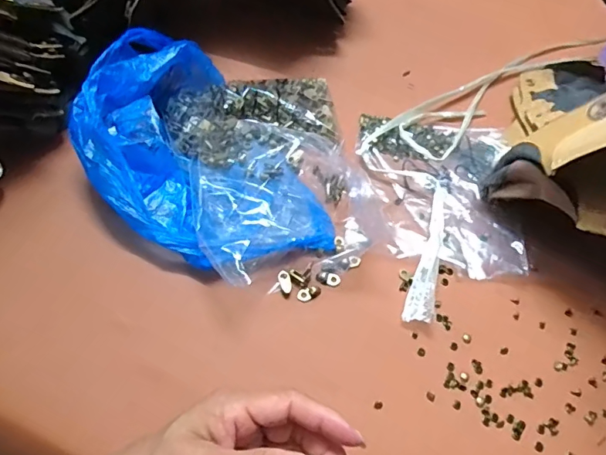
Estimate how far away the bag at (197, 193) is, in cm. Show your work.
Edges: (130, 29), (305, 252)
Actual size ≈ 23.5 cm
Size in the image = √((305 − 130)² + (252 − 29)²) = 283 px
Focal length ≈ 460 px
Depth = focal length × actual size / size in the image = 460 × 23.5 / 283 = 38.2 cm
